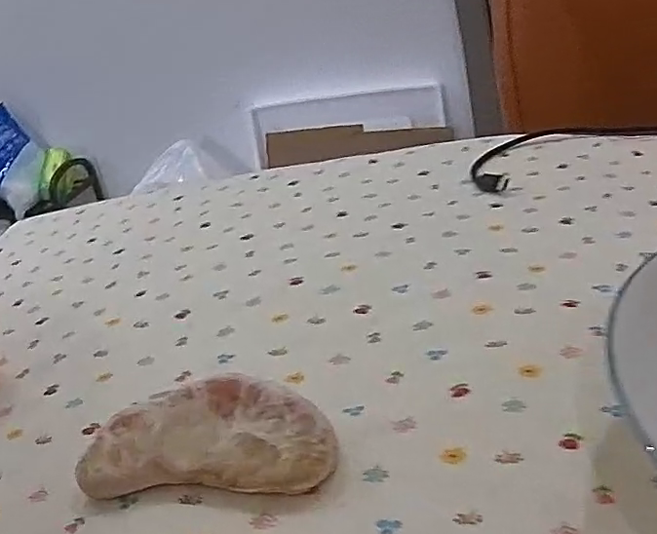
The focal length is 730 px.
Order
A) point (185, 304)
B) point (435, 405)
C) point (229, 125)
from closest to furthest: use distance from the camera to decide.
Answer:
point (435, 405)
point (185, 304)
point (229, 125)

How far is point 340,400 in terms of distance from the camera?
10.21 inches

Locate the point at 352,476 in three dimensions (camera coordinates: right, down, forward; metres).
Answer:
(0.008, 0.065, 0.221)

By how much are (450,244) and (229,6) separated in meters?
1.483

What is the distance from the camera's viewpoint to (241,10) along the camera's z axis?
1676mm

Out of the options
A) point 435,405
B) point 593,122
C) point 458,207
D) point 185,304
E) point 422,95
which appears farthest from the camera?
point 422,95

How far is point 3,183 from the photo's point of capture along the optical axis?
173.2 centimetres

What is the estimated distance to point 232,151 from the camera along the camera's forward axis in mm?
1838

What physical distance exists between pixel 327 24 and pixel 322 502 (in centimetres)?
158.8

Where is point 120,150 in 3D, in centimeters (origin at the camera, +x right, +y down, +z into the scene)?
(-54.8, -32.5, 189.1)

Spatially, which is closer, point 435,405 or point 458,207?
point 435,405

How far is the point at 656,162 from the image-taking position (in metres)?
0.429

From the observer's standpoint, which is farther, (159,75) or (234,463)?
(159,75)

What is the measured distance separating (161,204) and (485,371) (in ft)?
1.079

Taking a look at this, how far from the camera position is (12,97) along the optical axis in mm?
1876

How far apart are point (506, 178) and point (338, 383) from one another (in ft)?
0.662

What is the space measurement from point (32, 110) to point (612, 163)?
1.796m

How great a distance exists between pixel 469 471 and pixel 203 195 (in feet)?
1.152

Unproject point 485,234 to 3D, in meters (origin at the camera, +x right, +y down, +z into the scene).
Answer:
(0.080, -0.018, 0.366)

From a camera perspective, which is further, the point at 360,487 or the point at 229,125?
the point at 229,125

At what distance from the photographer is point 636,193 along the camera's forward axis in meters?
0.385

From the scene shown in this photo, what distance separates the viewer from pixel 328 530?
0.201 meters

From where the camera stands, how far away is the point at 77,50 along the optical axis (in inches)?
70.23
